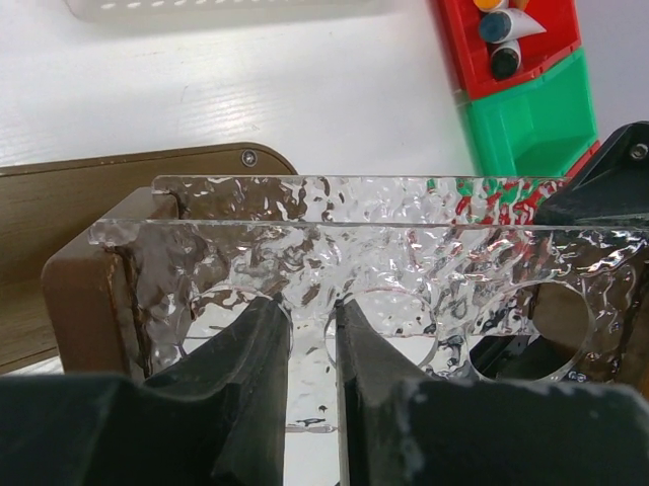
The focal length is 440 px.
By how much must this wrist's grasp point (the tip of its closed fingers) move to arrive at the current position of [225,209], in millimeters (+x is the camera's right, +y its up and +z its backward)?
(-37, 32, -36)

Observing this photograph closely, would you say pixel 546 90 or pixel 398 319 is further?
pixel 546 90

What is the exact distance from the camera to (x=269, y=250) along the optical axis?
0.428ft

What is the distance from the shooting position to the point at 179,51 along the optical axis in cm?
29.8

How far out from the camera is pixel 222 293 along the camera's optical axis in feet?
0.441

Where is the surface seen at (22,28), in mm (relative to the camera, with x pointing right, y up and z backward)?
(-166, 118, -242)

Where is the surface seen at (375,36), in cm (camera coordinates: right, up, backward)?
(4.9, 19.6, -41.8)

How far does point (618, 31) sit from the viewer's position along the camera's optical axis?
0.599m

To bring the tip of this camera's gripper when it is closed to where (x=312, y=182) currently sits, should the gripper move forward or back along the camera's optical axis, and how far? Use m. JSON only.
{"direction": "forward", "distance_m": 0.043}

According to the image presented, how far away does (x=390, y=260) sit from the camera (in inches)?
5.51

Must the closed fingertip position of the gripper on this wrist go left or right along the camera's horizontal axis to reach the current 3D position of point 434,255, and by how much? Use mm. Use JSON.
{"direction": "right", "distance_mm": 40}

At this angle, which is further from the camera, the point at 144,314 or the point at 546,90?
the point at 546,90

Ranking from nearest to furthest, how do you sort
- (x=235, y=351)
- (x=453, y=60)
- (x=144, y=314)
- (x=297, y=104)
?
(x=235, y=351) < (x=144, y=314) < (x=297, y=104) < (x=453, y=60)

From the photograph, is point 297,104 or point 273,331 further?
point 297,104

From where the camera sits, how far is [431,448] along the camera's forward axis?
0.031 m

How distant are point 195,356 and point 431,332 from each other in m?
0.093

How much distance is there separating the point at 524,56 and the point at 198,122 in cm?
42.0

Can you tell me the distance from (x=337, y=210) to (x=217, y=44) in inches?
7.65

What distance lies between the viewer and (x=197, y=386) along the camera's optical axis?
70mm

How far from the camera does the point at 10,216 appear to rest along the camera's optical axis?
8.58 inches

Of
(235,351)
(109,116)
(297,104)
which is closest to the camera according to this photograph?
(235,351)

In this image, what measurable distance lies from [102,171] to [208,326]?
152mm

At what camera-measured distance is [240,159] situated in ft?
0.981

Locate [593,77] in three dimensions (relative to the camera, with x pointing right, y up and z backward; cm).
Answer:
(39.4, 24.2, -63.8)

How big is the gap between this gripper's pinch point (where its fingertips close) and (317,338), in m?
0.014

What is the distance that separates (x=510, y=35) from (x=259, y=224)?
43.3 cm

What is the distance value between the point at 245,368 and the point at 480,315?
4.02 inches
